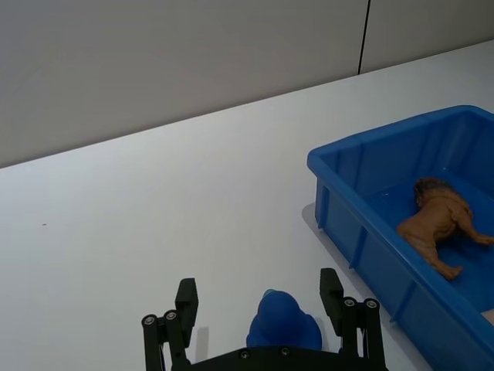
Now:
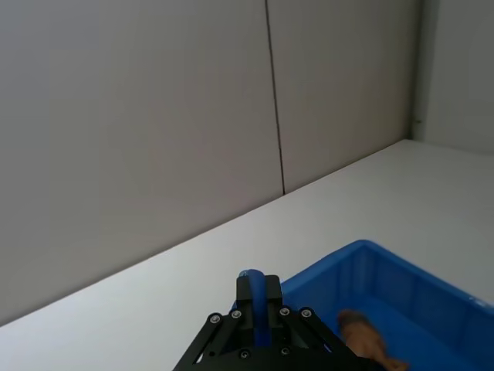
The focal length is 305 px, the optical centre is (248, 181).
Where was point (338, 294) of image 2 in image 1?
[417, 166]
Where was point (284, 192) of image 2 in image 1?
[359, 72]
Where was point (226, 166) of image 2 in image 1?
[300, 24]
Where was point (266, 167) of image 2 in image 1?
[345, 36]
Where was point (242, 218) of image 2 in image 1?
[308, 92]
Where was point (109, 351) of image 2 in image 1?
[163, 186]
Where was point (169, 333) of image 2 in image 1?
[222, 180]
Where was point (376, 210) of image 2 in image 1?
[472, 100]
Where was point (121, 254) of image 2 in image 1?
[177, 107]
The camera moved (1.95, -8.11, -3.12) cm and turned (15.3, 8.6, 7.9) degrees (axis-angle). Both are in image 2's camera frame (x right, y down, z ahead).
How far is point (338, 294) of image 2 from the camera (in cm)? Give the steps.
Same point in image 1: (417, 166)
Lens distortion: small
Without the rotation = (417, 166) rotated by (-15.3, -8.6, -7.9) degrees = (365, 228)
Shift in y = 228 - 294 = -66 px
Pixels from centre = 228 - 181 = 47 px
Depth = (focal length × move down - pixels from centre × move ahead) / shift = (305 × (-8.11) - 47 × (-3.12)) / (-66) = (-2473.55 - (-146.64)) / (-66) = -2326.91 / (-66) = 35.3 cm
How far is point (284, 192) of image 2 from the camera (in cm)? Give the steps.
Same point in image 1: (359, 72)
Lens distortion: small
Without the rotation = (359, 72) rotated by (-15.3, -8.6, -7.9) degrees = (296, 150)
Shift in y = 150 - 192 = -42 px
Pixels from centre = 150 - 181 = -31 px
Depth = (focal length × move down - pixels from centre × move ahead) / shift = (305 × (-8.11) - (-31) × (-3.12)) / (-42) = (-2473.55 - 96.72) / (-42) = -2570.27 / (-42) = 61.2 cm
